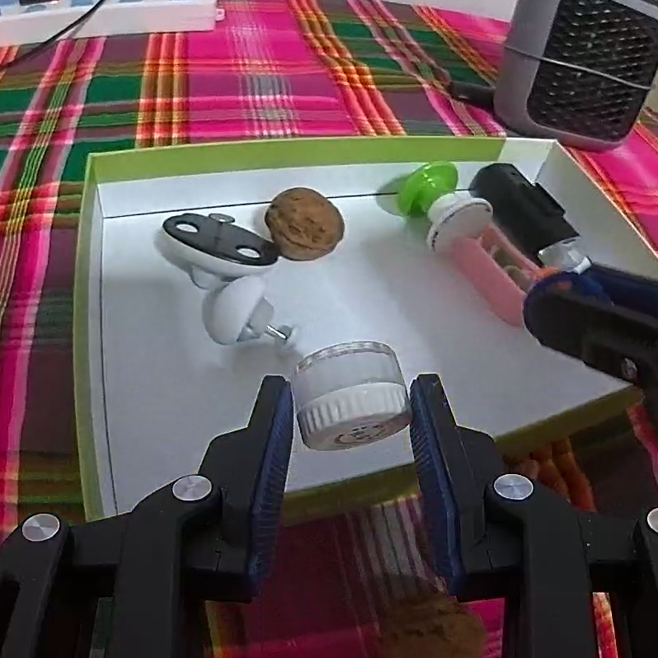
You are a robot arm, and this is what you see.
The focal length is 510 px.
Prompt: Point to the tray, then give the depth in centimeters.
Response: <86, 277>, 15.7cm

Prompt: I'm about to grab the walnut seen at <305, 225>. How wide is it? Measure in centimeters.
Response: 2.9

